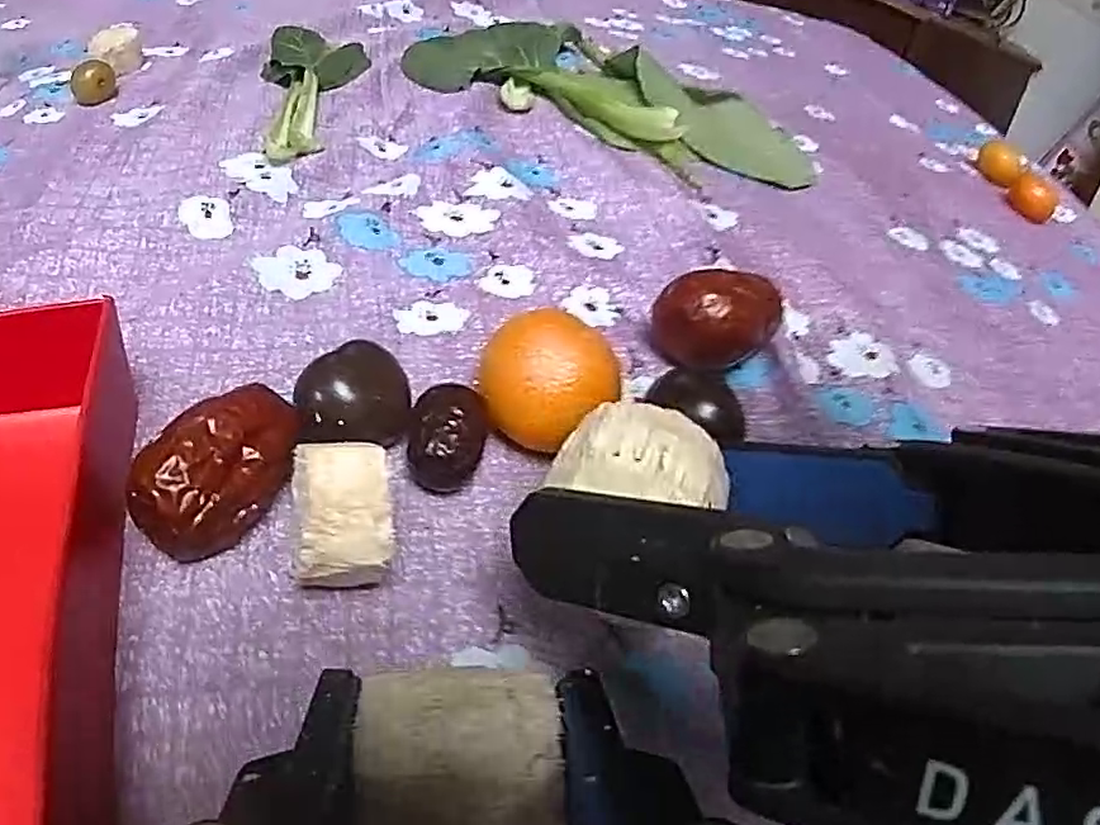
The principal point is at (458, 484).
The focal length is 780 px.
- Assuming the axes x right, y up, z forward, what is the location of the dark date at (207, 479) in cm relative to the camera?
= [-5.2, 0.2, 15.4]
